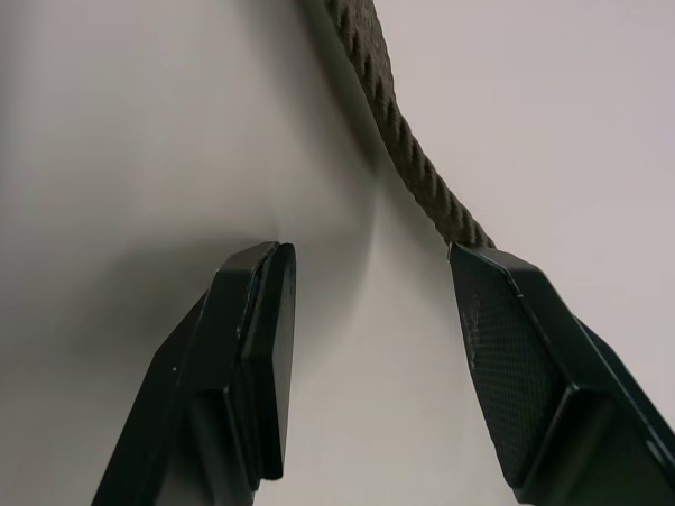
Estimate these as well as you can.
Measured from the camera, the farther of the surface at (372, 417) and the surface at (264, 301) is the surface at (372, 417).
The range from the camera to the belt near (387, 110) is 8.7 cm.
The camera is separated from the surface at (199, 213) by 9.2 cm.
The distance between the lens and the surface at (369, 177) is 11.2 cm.
